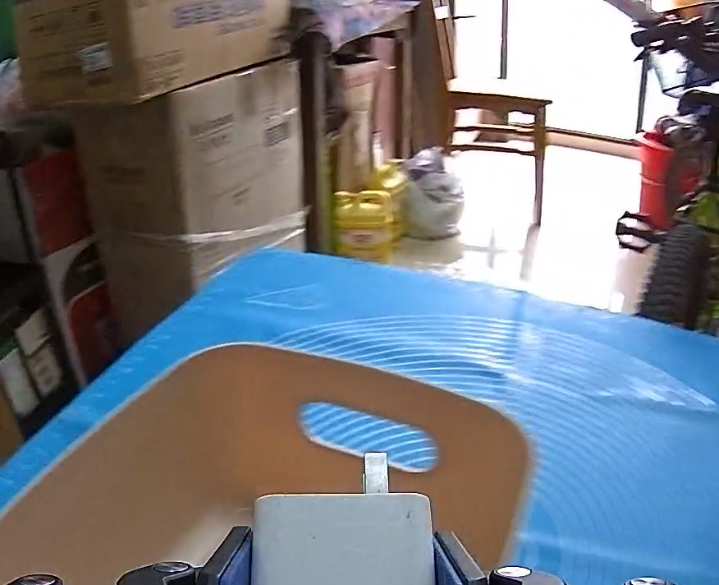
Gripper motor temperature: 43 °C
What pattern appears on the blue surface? Concentric curved white lines.
What's the distance from my viewpoint to the point at 557,257? Tell me briefly. Looks like 1851 mm.
The point at 290,329 and the bin at 217,436: distance? Tell me briefly. Roughly 238 mm.
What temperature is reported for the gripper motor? 43 °C.
Taking the bin at 217,436 as the closer one, how much farther is the point at 26,380? Tell me briefly. The point at 26,380 is 738 mm farther back.
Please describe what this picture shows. A gripper is positioned over a tan container with a handle opening on a blue-covered surface, in a cluttered room with cardboard boxes, a wooden chair and part of a bicycle in the background.
What's the straight distance from the point at 127,247 over to the point at 167,190? Tell me briefly. ~180 mm
